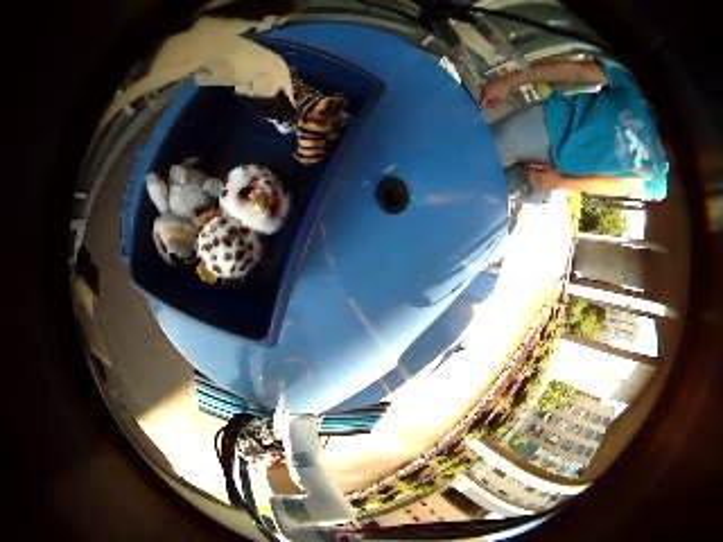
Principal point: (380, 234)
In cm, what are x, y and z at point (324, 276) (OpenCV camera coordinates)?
(-9.0, 4.4, 28.4)

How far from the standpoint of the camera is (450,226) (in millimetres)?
399

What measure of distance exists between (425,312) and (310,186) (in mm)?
371

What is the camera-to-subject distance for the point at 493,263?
52.0 centimetres

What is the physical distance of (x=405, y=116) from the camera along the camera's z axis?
0.310 m

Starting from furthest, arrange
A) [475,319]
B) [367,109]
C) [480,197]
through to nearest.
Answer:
[475,319] → [480,197] → [367,109]

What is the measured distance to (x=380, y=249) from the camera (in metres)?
0.324

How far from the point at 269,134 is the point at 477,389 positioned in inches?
166.21

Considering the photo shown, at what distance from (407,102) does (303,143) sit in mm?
295

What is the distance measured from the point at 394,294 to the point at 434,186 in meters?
0.259

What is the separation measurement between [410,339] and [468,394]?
3.464 metres

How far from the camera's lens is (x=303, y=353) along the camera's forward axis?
0.921 feet

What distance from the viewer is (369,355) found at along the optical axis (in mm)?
342

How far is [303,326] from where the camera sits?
277 millimetres

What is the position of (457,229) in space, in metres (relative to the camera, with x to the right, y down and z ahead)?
(0.208, -0.056, 0.411)

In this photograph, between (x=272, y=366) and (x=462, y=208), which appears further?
(x=462, y=208)

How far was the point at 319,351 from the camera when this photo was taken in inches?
11.57

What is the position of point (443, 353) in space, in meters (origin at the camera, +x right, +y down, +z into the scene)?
(0.209, 0.319, 0.461)

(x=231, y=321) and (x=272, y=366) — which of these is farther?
(x=272, y=366)

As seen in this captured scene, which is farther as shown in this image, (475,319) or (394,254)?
(475,319)

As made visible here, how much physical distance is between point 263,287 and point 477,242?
537 millimetres

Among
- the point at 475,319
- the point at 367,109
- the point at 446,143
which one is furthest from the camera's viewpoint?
the point at 475,319

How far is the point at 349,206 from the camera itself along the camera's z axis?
0.944ft
